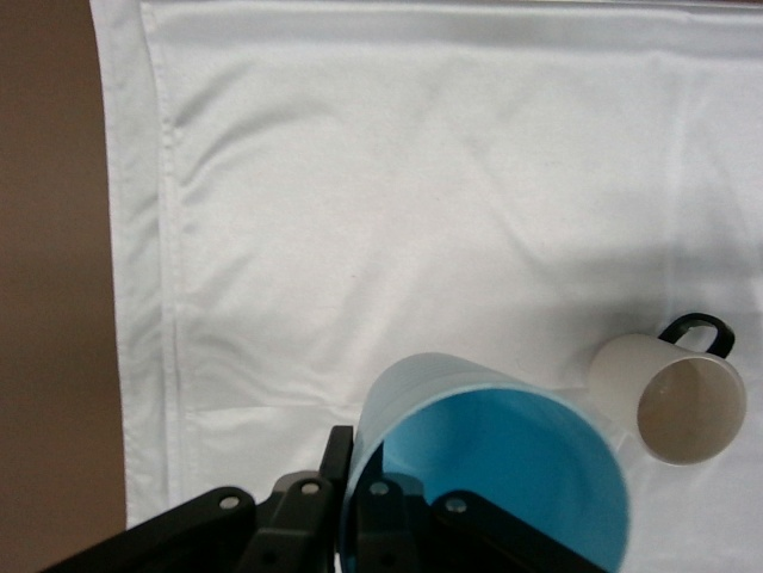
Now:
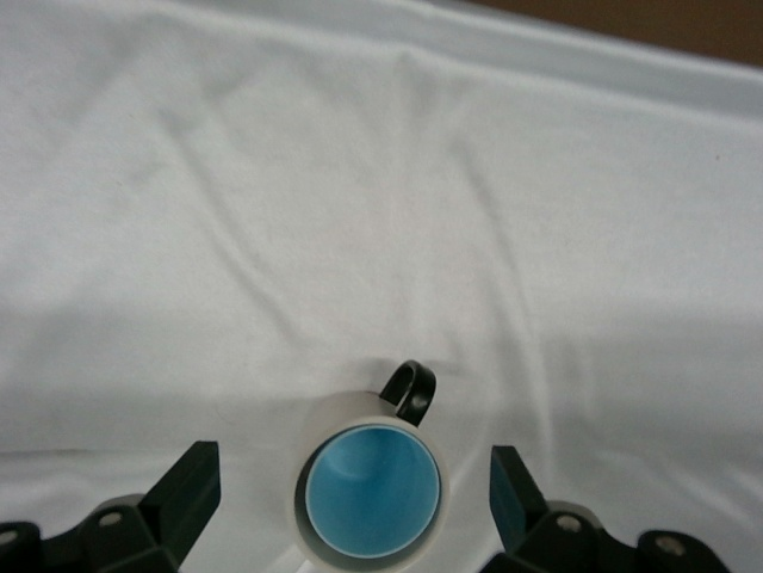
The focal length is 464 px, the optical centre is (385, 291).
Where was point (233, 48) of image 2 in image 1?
[516, 76]
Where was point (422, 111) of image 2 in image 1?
[670, 107]
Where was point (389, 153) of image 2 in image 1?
[643, 147]
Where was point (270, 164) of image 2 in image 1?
[549, 169]
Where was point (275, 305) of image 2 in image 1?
[558, 280]
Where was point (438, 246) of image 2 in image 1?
[683, 220]
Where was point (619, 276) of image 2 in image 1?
out of view
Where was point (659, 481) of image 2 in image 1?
out of view
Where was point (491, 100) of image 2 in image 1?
[731, 87]
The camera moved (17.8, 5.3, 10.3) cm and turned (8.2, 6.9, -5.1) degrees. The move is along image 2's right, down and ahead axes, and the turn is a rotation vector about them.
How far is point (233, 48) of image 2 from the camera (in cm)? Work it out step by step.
In image 1: (516, 76)
Lens distortion: small
Corrected for the turn = (516, 76) rotated by (-8.2, -6.9, 5.1) degrees = (467, 166)
Shift in x = 467 - 233 = 234 px
Pixels from centre = 467 - 385 = 82 px
Depth = (focal length * move right - pixels from centre * move ahead) / shift = (464 * 17.8 - 82 * 10.3) / 234 = (8259.2 - 844.6) / 234 = 7414.6 / 234 = 31.7 cm
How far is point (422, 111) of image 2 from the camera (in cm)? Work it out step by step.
In image 1: (670, 107)
Lens distortion: small
Corrected for the turn = (670, 107) rotated by (-8.2, -6.9, 5.1) degrees = (599, 210)
Shift in x = 599 - 422 = 177 px
Pixels from centre = 599 - 385 = 214 px
Depth = (focal length * move right - pixels from centre * move ahead) / shift = (464 * 17.8 - 214 * 10.3) / 177 = (8259.2 - 2204.2) / 177 = 6055 / 177 = 34.2 cm
